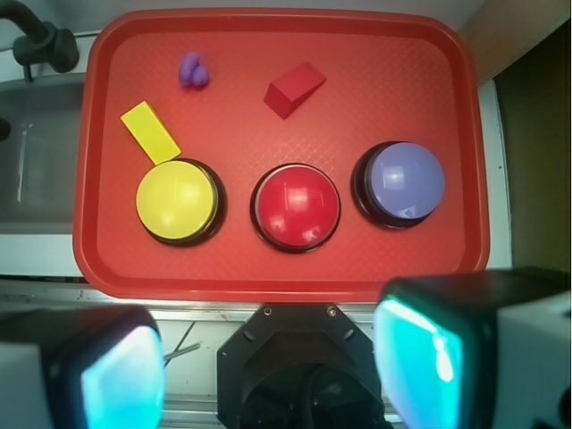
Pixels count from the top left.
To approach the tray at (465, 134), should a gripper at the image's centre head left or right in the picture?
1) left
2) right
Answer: 2
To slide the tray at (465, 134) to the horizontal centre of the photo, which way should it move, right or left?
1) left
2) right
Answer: 1
